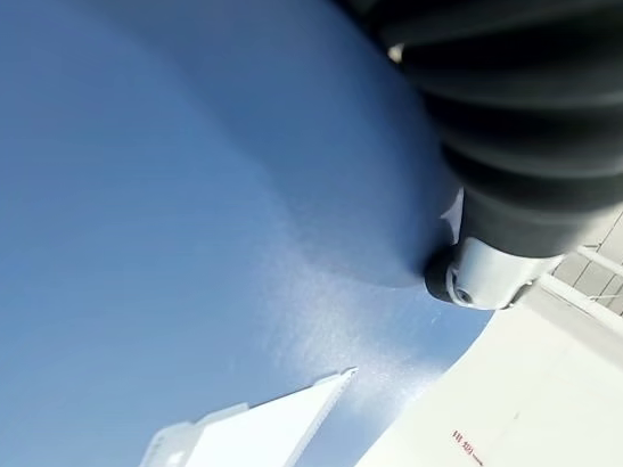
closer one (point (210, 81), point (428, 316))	point (210, 81)
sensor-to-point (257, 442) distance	5 in
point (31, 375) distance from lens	3 in
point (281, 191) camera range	3 in
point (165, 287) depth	3 in
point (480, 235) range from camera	4 in
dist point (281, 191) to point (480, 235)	2 in
